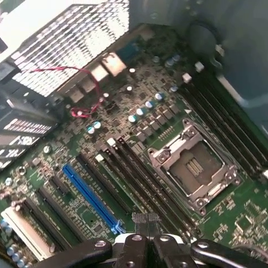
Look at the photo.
The photo places the empty processor socket at 191,165 at a depth of 26.6 centimetres.
The camera is separated from the spot at 261,208 by 26.5 centimetres.
The estimated depth of the spot at 35,200 from the camera is 26.0 centimetres.
Measured from the camera, the spot at 210,71 is 27.2 centimetres away.
The spot at 249,119 is at a depth of 27.0 centimetres.
